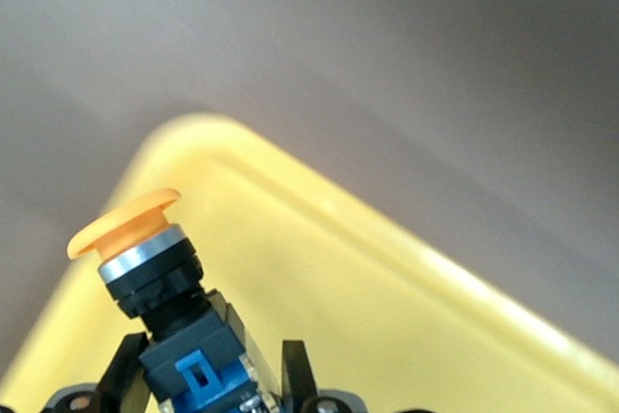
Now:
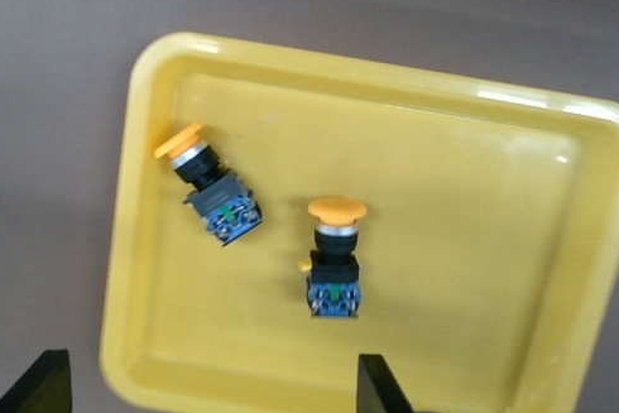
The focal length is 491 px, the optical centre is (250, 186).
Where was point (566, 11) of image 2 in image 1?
out of view
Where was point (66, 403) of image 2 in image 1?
on the gripper
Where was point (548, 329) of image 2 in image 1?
out of view
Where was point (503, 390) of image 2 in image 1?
out of view
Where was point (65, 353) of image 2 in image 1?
on the gripper
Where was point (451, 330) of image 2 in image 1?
out of view
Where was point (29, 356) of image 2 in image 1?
out of view
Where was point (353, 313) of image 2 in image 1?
out of view
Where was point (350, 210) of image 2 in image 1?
out of view
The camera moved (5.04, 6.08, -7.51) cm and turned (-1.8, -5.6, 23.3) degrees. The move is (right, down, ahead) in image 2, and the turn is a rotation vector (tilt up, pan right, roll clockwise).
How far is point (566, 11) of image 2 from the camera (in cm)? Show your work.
Match in image 1: out of view, so can't triangulate
Estimated depth ≈ 31.7 cm
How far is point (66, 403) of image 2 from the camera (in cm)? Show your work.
Match in image 1: it moves with the camera, so can't triangulate
Estimated depth ≈ 14.7 cm
